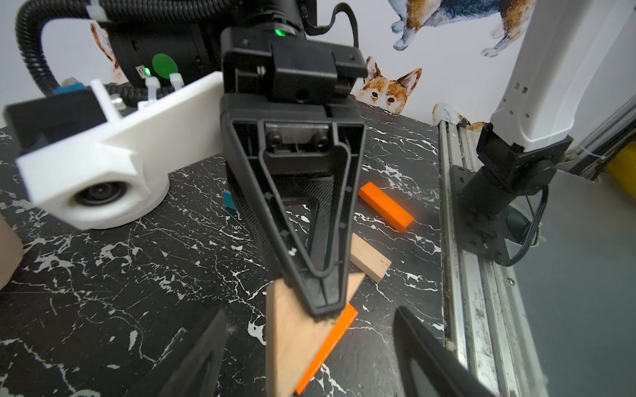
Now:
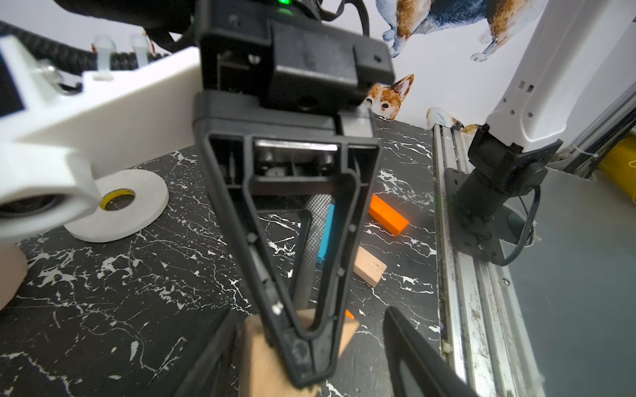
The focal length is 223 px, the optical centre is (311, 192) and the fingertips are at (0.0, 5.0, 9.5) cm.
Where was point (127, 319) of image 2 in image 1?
[126, 308]
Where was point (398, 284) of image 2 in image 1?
[402, 280]
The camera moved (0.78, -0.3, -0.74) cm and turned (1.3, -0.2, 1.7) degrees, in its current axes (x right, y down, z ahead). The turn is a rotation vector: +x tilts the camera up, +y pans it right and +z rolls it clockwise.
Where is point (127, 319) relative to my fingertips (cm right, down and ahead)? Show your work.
In image 1: (126, 308)
Lens distortion: small
Without the rotation = (126, 308) rotated by (-1.3, 0.2, -1.7) degrees = (129, 320)
Disparity in x = 129 − 127 = 2 px, too small to triangulate
Estimated depth ≈ 22.8 cm
Right of the camera ≈ -18.8 cm
Down from the camera ≈ 12.2 cm
Offset = (right, down, depth) − fingertips = (-18.8, 12.2, 22.8) − (0.0, 5.0, 9.5) = (-18.8, 7.2, 13.3) cm
Would the fingertips close on that exact spot? no
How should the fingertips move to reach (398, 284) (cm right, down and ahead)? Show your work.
In image 1: (402, 280)
Lens distortion: small
Without the rotation = (402, 280) rotated by (-1.3, 0.2, -1.7) degrees = (406, 283)
Disparity in x = 406 − 398 = 8 px, too small to triangulate
Estimated depth ≈ 29.1 cm
Right of the camera ≈ 11.4 cm
Down from the camera ≈ 11.2 cm
Offset = (right, down, depth) − fingertips = (11.4, 11.2, 29.1) − (0.0, 5.0, 9.5) = (11.4, 6.2, 19.6) cm
Would the fingertips close on that exact spot? no
